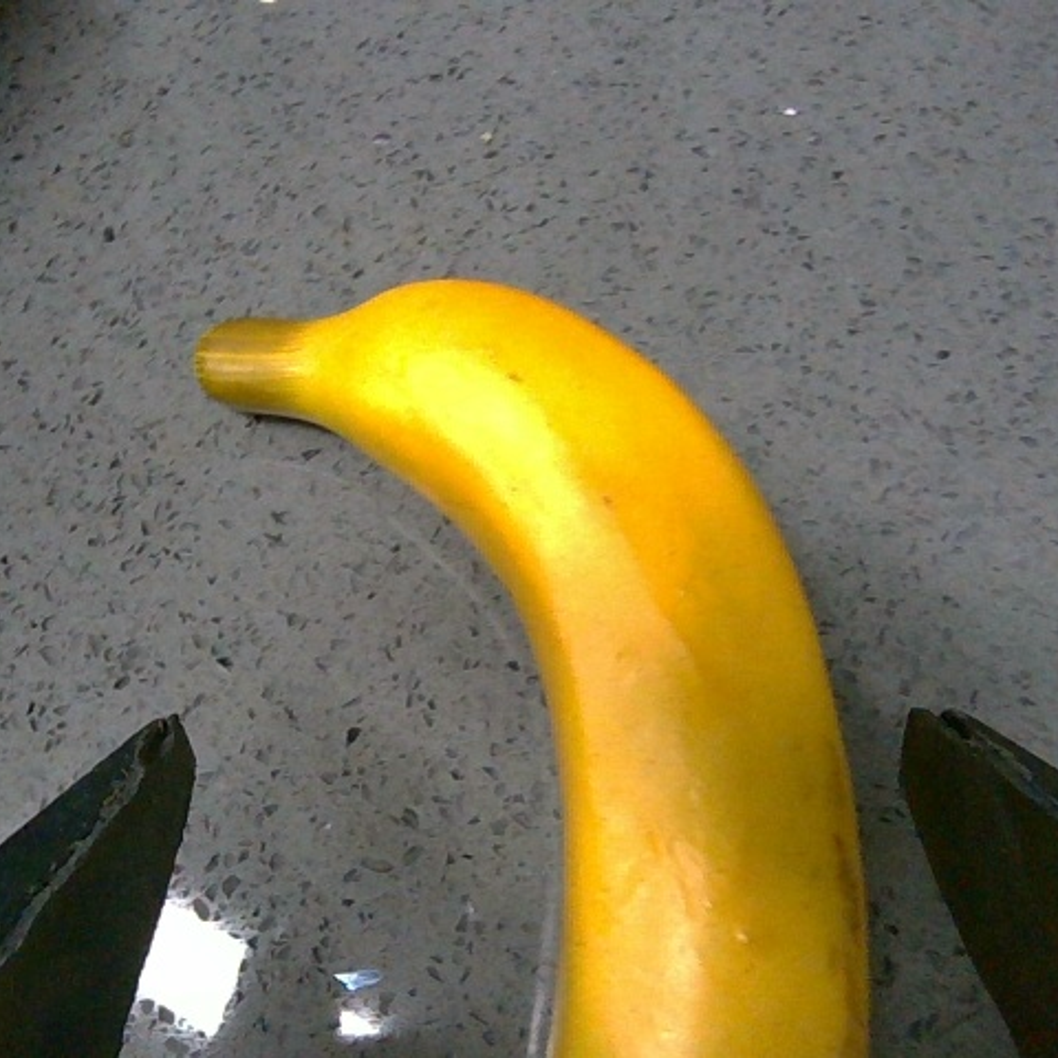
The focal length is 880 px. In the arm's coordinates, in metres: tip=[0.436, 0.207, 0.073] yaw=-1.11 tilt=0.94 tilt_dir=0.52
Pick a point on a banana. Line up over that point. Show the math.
Banana: at (715, 935)
Spot straight below the gripper: (515, 794)
Error right in the picture: about 0.022 m
Error up in the picture: about -0.021 m
Picture right, in the arm's axes = (cos(yaw), sin(yaw)) = (cos(-1.11), sin(-1.11)) = (0.445, -0.896)
Picture up, in the arm's axes = (-sin(yaw), cos(yaw)) = (0.896, 0.445)
Move = error right * picture right + error up * picture up = 0.022 * (0.445, -0.896) + (-0.021) * (0.896, 0.445) = (-0.009, -0.029) m
Goal = tip + move = (0.436, 0.207) + (-0.009, -0.029) = (0.427, 0.178) m
Length of the move = sqrt((-0.009)^2 + (-0.029)^2) = 0.030 m
Lined up before moving (within 0.02 m)? 0.030 >= 0.02, so no
